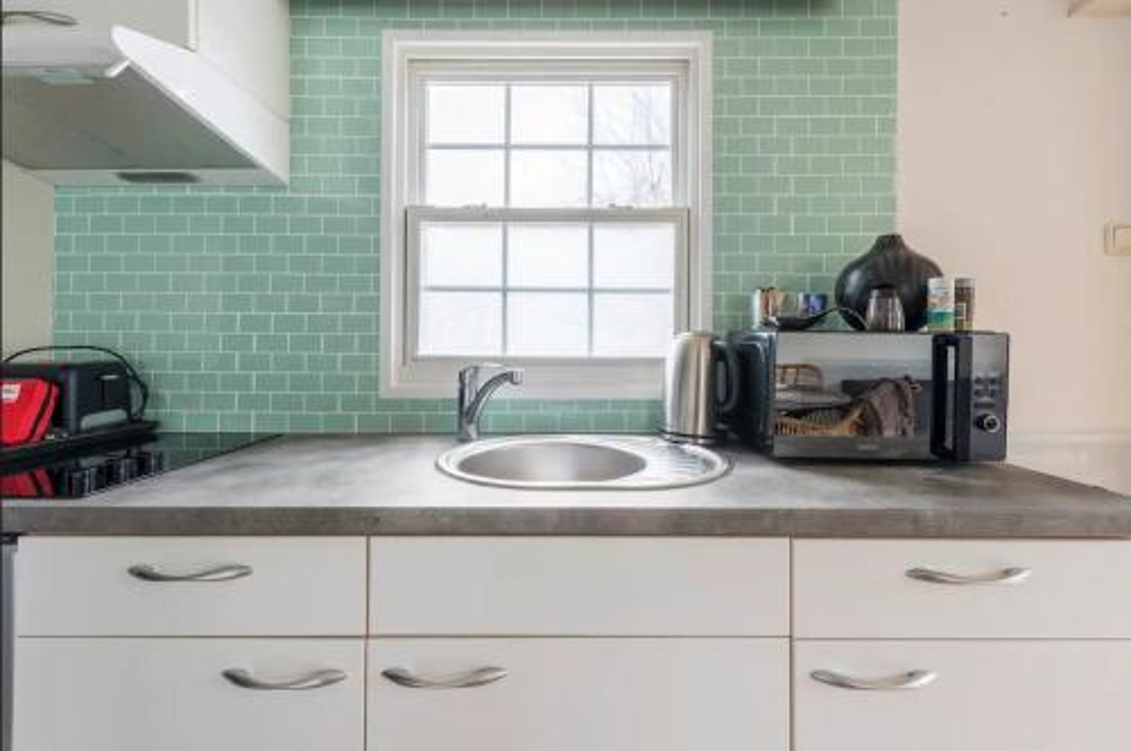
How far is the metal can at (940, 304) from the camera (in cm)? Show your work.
Endpoints: (941, 276), (940, 330)
Real size ≈ 12.7 cm
Size in the image = √((941 − 940)² + (330 − 276)²) = 54 px
Focal length ≈ 620 px
Depth = focal length × real size / size in the image = 620 × 12.7 / 54 = 145.8 cm
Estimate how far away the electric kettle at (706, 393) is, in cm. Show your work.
Endpoints: (701, 330), (701, 441)
Real size ≈ 28.1 cm
Size in the image = 441 − 330 = 111 px
Depth = focal length × real size / size in the image = 620 × 28.1 / 111 = 157.0 cm
